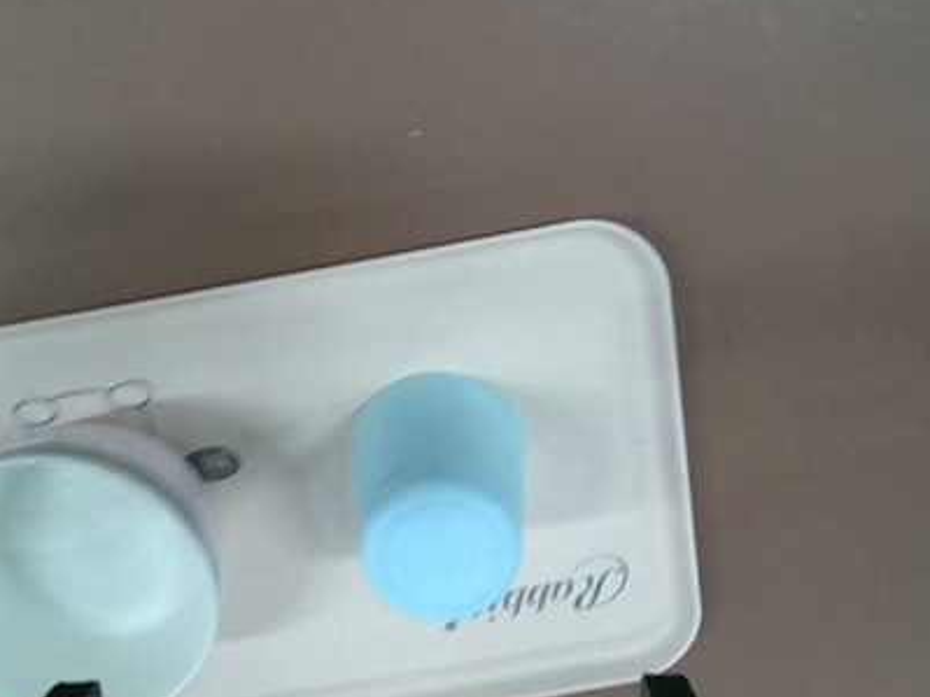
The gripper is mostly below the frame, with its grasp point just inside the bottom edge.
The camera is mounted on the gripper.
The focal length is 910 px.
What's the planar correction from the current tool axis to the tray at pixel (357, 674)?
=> 0.026 metres to the left, then 0.112 metres down
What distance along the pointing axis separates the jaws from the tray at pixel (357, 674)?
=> About 0.252 metres
